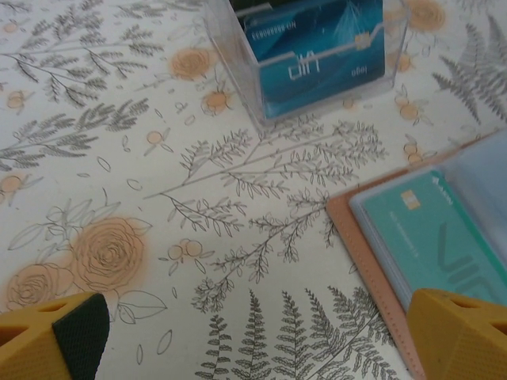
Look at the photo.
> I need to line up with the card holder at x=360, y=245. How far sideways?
Right by 6.0 cm
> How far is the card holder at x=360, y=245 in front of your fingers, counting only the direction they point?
Around 7.8 cm
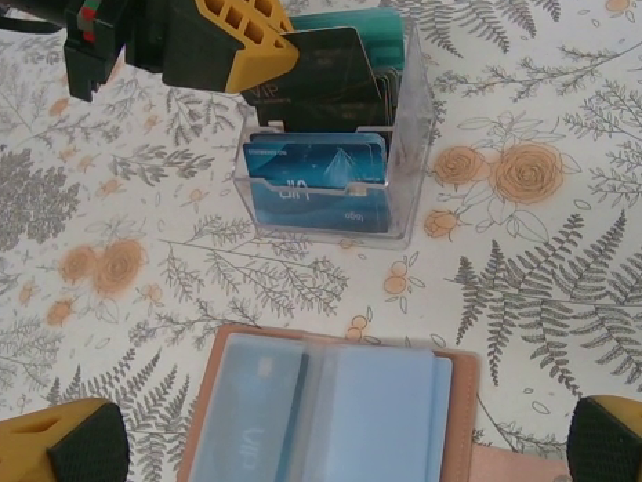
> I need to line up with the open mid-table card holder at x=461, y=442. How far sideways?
Right by 5.6 cm
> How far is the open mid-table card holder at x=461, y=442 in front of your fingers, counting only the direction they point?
Around 11.9 cm
